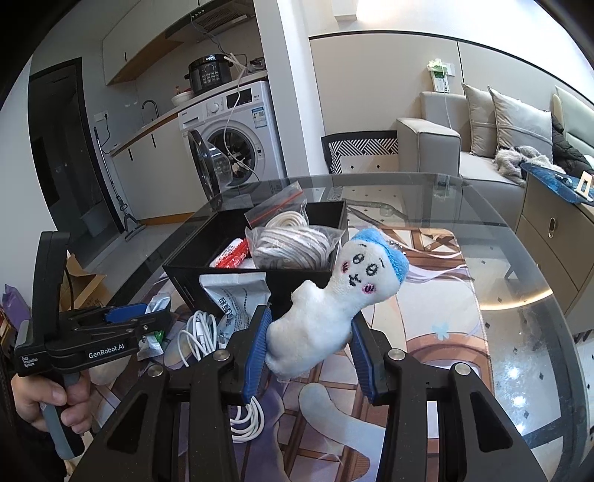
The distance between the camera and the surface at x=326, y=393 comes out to 15 cm.
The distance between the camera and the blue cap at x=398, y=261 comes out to 10 cm.
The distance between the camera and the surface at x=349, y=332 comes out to 10 cm.
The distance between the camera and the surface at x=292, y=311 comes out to 11 cm.
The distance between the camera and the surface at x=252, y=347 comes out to 8 cm.
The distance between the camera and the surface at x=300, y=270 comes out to 16 cm.
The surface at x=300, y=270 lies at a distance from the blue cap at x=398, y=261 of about 8 cm.
